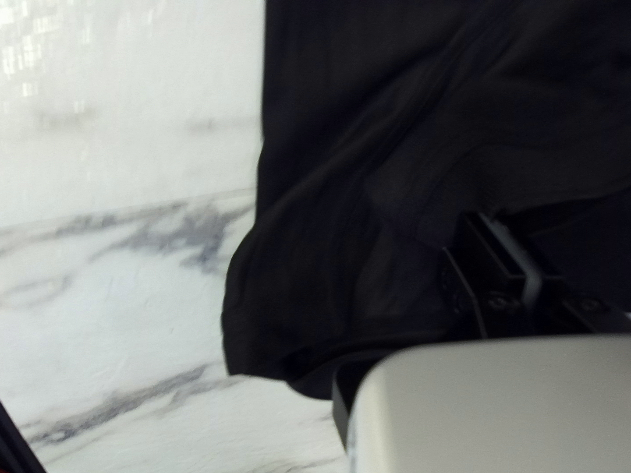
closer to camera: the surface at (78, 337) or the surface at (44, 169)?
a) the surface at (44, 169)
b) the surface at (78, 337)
a
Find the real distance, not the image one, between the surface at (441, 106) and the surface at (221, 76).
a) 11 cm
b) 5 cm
a
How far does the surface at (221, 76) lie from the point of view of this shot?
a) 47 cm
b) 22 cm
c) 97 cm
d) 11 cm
b
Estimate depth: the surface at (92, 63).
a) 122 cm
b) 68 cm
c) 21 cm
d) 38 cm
c
